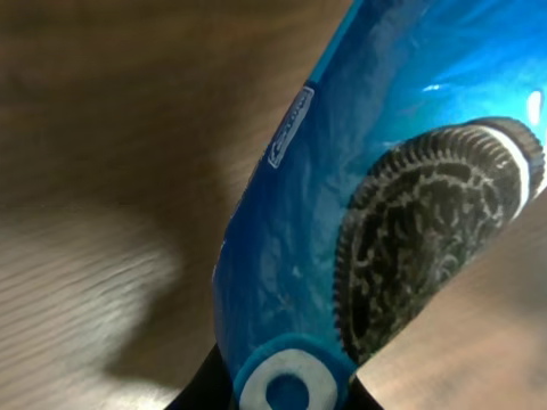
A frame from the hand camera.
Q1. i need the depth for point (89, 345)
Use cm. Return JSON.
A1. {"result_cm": 12.8}

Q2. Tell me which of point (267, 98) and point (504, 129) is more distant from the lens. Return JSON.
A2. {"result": "point (267, 98)"}

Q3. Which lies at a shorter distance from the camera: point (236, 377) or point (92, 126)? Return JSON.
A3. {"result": "point (236, 377)"}

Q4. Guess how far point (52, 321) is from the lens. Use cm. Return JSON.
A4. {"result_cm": 12.3}

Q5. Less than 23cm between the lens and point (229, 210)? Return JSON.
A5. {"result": true}

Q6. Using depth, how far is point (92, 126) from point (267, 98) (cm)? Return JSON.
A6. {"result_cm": 5.8}

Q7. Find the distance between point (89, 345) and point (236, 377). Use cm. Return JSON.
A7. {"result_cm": 8.4}

